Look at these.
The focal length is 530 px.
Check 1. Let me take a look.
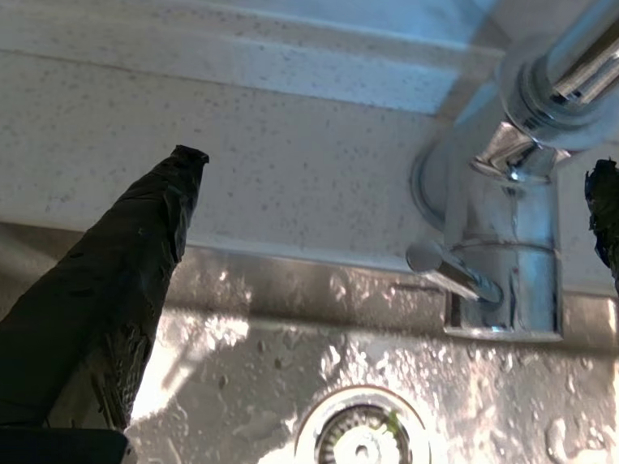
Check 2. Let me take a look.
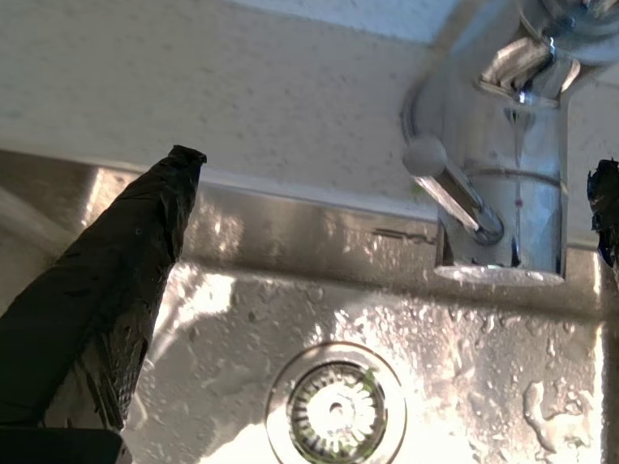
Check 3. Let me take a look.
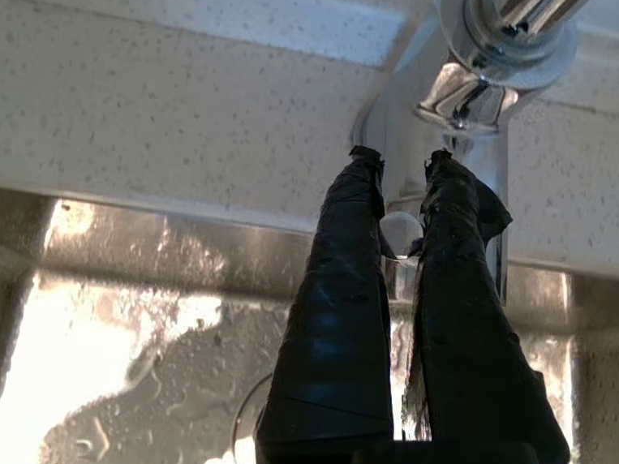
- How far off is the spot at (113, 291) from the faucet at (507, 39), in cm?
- 37.3cm
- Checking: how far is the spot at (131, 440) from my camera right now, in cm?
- 42.3cm
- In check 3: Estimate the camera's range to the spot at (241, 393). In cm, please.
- 43.8cm
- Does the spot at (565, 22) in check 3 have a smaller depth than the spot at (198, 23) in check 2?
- Yes
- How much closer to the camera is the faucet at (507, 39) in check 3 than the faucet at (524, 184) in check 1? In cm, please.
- 5.0cm
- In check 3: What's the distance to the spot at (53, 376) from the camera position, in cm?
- 42.3cm
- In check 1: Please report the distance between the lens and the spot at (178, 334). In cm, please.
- 47.0cm
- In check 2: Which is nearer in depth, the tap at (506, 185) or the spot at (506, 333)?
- The tap at (506, 185)
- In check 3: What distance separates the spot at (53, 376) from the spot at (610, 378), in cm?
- 45.6cm
